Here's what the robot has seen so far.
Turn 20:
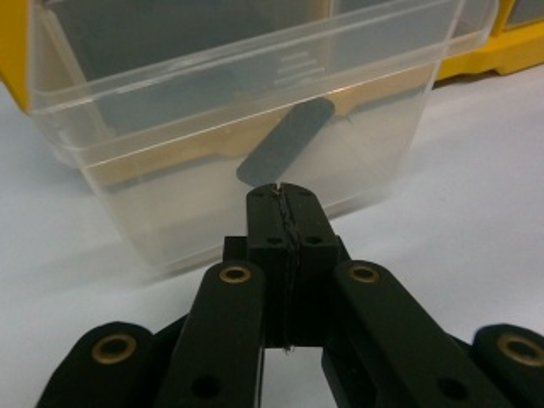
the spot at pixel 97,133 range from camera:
83 millimeters
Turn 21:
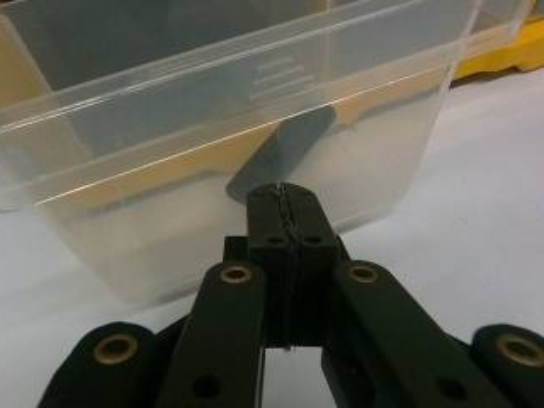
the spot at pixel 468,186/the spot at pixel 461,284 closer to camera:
The spot at pixel 461,284
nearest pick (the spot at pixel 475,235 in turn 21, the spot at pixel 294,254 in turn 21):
The spot at pixel 294,254 in turn 21
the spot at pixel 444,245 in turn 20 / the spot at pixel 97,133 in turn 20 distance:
147 millimeters
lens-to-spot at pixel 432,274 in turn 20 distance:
158 millimeters
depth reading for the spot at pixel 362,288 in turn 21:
71 millimeters
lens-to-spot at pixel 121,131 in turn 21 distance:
69 millimeters
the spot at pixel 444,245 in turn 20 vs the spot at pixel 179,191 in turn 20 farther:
The spot at pixel 444,245 in turn 20
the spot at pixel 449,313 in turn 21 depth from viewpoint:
139 millimeters
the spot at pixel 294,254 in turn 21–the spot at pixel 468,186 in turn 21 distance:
131 millimeters
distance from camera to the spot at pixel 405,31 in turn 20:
100 millimeters
